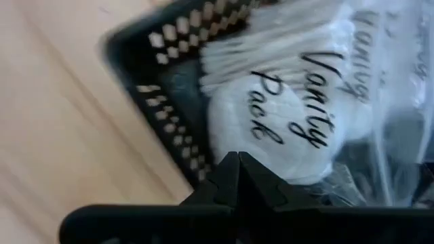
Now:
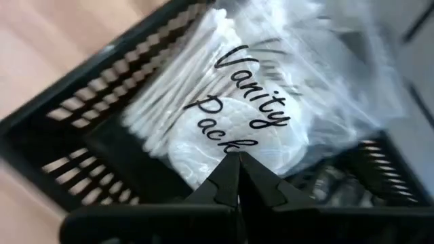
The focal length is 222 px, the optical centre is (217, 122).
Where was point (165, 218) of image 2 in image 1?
on the gripper
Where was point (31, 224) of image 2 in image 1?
[118, 152]
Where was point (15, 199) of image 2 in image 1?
[107, 127]
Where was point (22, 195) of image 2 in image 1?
[112, 124]
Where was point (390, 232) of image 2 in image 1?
on the gripper
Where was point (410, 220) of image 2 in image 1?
on the gripper
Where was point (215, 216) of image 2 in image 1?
on the gripper
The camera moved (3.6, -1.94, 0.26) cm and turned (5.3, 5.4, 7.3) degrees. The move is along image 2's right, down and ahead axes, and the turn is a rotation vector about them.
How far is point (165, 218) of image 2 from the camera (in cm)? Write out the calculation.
Match in image 1: it moves with the camera, so can't triangulate
Depth by eye ~ 3.5 cm
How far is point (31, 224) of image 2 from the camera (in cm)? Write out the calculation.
Match in image 1: (118, 152)
Lens distortion: small
With the camera's turn undone = (118, 152) rotated by (-5.3, -5.4, -7.3) degrees = (96, 190)
Disparity in x = 96 - 31 = 65 px
Pixels from centre = 96 - 217 = -121 px
Depth = (focal length * move right - pixels from centre * move ahead) / disparity = (222 * 3.6 - (-121) * 0.26) / 65 = (799.2 - (-31.46)) / 65 = 830.66 / 65 = 12.8 cm
